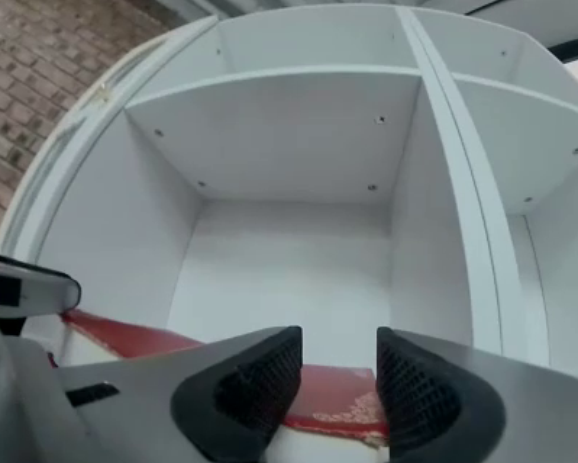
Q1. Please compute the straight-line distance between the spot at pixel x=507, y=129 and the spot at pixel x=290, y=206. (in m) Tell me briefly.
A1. The distance separating the spot at pixel x=507, y=129 and the spot at pixel x=290, y=206 is roughly 0.38m.

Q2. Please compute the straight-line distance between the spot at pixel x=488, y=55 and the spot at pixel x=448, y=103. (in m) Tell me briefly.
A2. The distance separating the spot at pixel x=488, y=55 and the spot at pixel x=448, y=103 is roughly 0.43m.

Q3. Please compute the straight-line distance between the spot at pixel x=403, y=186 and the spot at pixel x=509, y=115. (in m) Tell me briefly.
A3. The distance separating the spot at pixel x=403, y=186 and the spot at pixel x=509, y=115 is roughly 0.16m.

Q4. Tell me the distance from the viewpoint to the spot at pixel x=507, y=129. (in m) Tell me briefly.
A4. The estimated depth of the spot at pixel x=507, y=129 from the camera is 0.17m.

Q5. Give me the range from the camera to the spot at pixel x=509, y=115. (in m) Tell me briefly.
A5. Measured from the camera, the spot at pixel x=509, y=115 is 0.15m away.

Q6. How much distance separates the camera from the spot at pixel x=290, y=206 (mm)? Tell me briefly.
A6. The spot at pixel x=290, y=206 appears at a camera distance of 436mm.

